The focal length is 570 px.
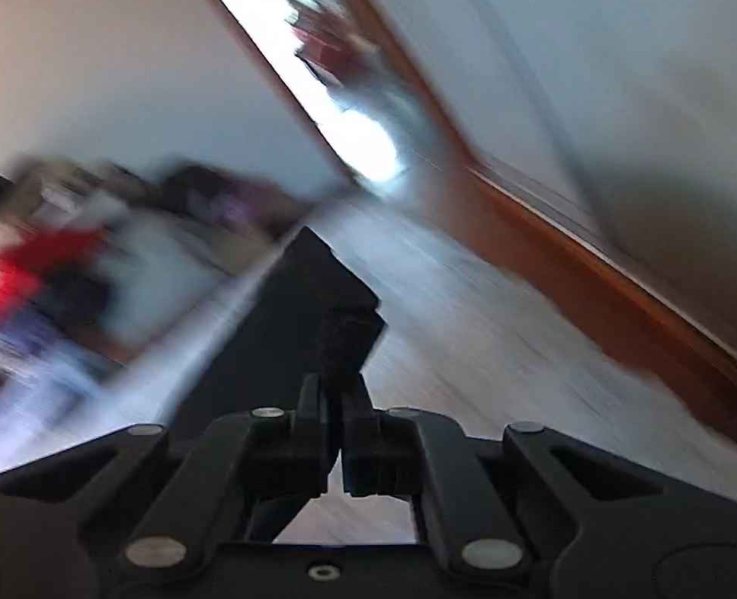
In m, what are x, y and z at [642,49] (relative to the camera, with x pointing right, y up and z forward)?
(0.288, 0.250, 0.498)

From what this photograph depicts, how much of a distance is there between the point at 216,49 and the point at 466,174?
1.36 meters

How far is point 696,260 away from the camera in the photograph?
695mm

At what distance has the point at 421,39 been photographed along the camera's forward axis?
1.32m

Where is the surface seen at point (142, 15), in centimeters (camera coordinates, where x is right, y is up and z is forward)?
(-102.0, 128.9, 222.0)

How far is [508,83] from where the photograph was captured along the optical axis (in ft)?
3.15

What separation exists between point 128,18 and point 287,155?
1.01 metres

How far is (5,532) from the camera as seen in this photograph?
53 millimetres

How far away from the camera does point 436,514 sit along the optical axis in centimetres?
6.7

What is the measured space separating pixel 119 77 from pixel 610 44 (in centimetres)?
237.8

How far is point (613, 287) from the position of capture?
3.285 feet

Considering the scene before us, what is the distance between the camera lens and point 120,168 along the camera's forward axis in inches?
95.29

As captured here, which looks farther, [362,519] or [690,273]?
[690,273]

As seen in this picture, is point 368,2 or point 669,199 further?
point 368,2

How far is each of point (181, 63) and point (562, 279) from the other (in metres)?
2.02

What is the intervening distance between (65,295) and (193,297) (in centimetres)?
50.3

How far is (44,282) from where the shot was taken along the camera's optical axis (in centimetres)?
189.9

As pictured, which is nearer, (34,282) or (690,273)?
(690,273)

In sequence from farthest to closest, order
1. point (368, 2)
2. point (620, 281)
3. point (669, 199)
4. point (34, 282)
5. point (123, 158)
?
point (123, 158) > point (34, 282) > point (368, 2) > point (620, 281) > point (669, 199)

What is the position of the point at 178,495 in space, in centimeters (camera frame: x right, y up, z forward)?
(-2.4, -2.6, 6.8)

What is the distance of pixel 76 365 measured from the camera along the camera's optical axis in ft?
4.07

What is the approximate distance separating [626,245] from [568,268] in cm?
21.9

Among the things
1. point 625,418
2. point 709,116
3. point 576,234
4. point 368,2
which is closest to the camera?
point 625,418
